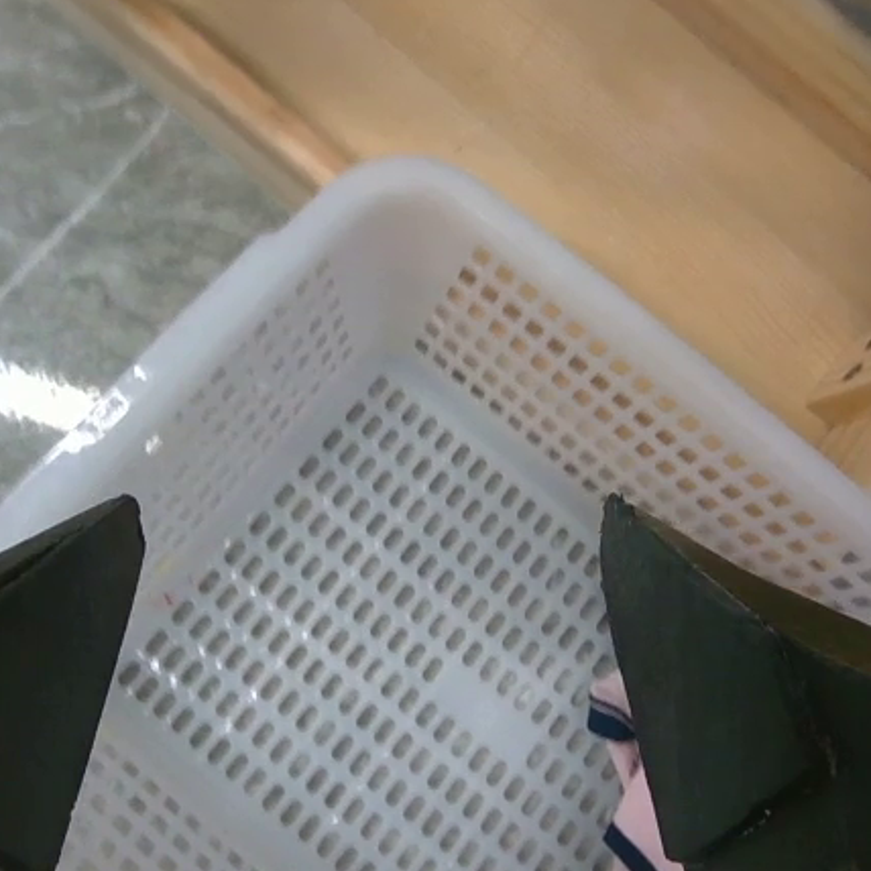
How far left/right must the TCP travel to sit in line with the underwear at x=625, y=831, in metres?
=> 0.095 metres to the right
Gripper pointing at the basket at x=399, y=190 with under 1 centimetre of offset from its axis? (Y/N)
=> N
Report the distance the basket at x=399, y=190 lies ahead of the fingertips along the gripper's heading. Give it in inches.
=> Approximately 5.9 inches
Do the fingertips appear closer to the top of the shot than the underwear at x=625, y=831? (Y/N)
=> Y
